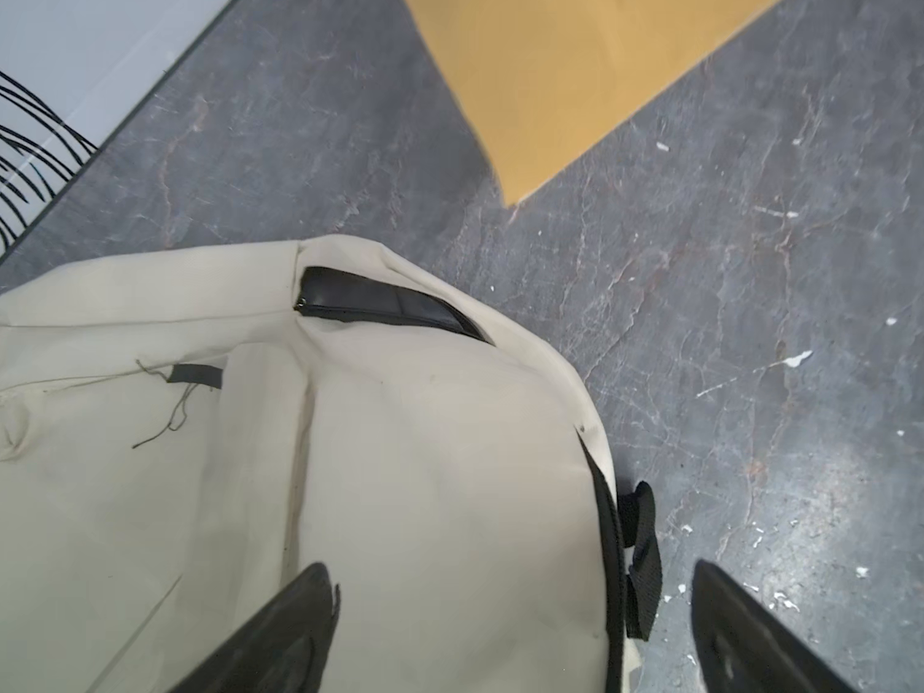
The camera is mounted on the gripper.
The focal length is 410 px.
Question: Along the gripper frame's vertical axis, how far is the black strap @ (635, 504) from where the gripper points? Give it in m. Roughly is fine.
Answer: down 0.08 m

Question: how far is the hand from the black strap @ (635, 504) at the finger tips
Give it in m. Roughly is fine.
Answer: 0.13 m

